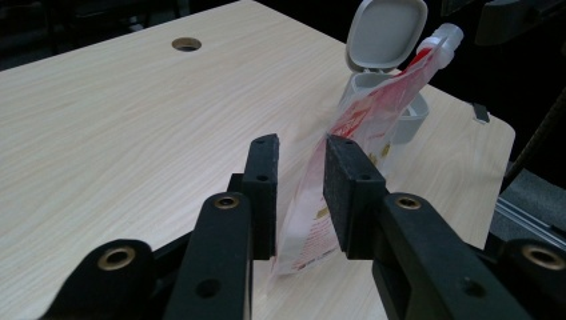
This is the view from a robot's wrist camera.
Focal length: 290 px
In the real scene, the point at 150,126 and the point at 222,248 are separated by 337 millimeters, point to point.
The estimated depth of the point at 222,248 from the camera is 60 millimeters.
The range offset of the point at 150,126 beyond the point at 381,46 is 48 millimeters.
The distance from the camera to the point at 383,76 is 319 millimeters.
